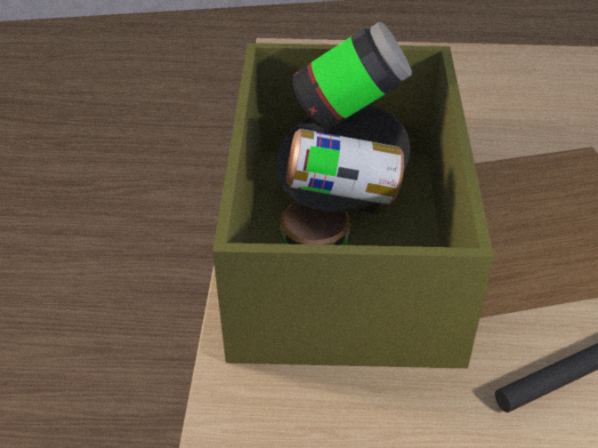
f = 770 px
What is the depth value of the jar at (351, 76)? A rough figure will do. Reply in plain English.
Roughly 91 cm.
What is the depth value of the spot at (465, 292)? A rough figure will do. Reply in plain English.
Roughly 74 cm.
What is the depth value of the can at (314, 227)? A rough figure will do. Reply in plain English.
Roughly 93 cm.
